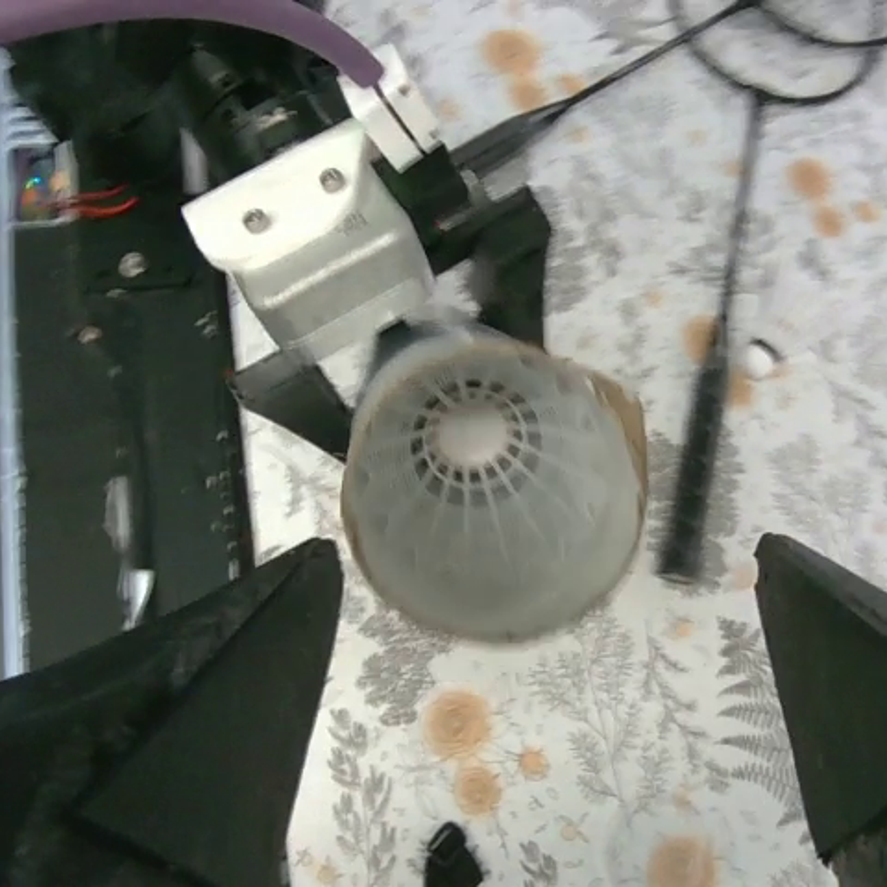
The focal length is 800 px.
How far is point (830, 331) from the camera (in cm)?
63.1
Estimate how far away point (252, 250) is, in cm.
18.1
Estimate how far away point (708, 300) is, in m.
0.616
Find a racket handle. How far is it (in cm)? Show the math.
Pixel: (703, 425)
Endpoints: (677, 583), (711, 354)
Apparent size = √((711 - 677)² + (583 - 354)²) = 232 px
Physical size ≈ 17.1 cm
Distance = focal length × physical size / apparent size = 800 × 17.1 / 232 = 59.0 cm
